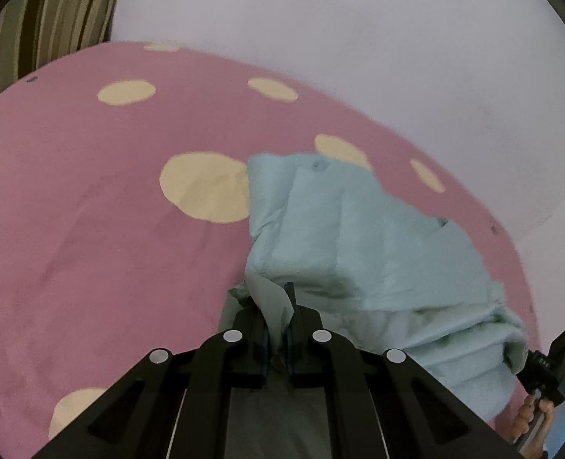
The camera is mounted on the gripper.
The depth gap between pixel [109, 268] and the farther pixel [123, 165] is 5.8 centimeters.
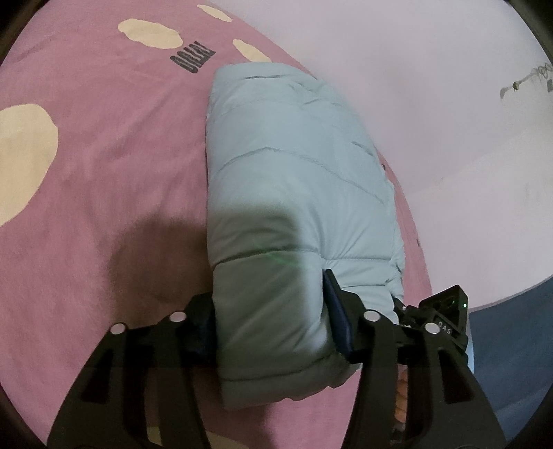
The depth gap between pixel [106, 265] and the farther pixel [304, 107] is 7.5 centimeters.
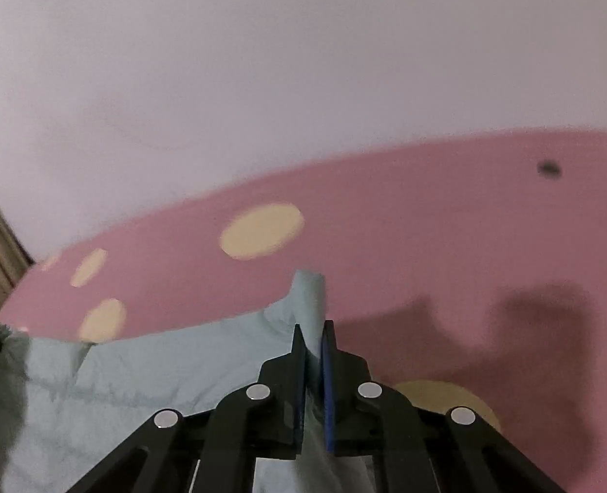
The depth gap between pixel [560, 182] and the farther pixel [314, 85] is 16.7 centimeters.
